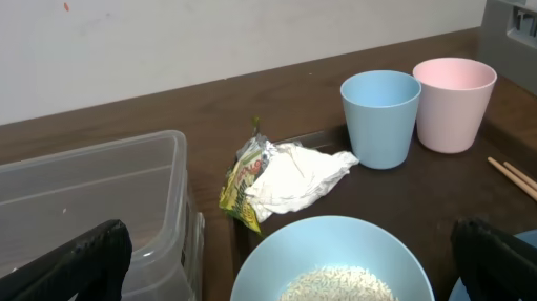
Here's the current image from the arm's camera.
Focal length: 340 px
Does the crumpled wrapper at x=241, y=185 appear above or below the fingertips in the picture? Above
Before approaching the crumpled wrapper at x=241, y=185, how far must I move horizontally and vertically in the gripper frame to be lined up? Left by 5 centimetres, down by 12 centimetres
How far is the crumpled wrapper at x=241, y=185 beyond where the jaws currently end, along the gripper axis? 18 centimetres
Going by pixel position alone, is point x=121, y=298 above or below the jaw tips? Below
